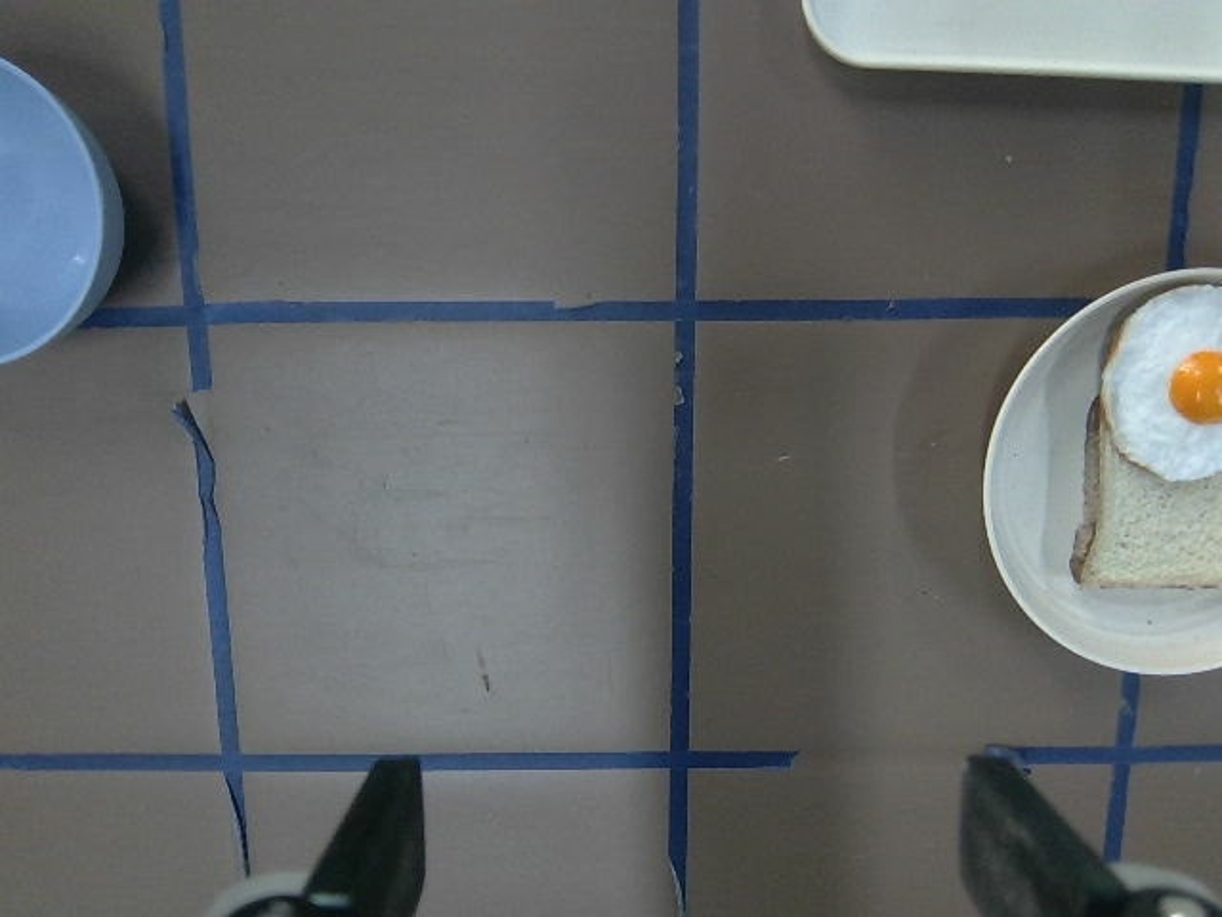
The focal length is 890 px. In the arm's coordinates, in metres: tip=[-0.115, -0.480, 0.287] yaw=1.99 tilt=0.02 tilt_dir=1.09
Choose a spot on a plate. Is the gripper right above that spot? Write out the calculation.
Plate: pixel (1152, 631)
Spot straight below the gripper: (637, 500)
Offset right in the picture ≈ 0.265 m
Offset up in the picture ≈ -0.074 m
Picture right, in the arm's axes = (cos(yaw), sin(yaw)) = (cos(1.99), sin(1.99)) = (-0.407, 0.913)
Picture up, in the arm's axes = (-sin(yaw), cos(yaw)) = (-0.913, -0.407)
Move = offset right · picture right + offset up · picture up = 0.265 · (-0.407, 0.913) + (-0.074) · (-0.913, -0.407) = (-0.040, 0.272) m
New position = tip + move = (-0.115, -0.480) + (-0.040, 0.272) = (-0.155, -0.208) m
Length of the move = √((-0.040)² + 0.272²) = 0.275 m
Lined up (within 0.02 m)? 0.275 ≥ 0.02, so no
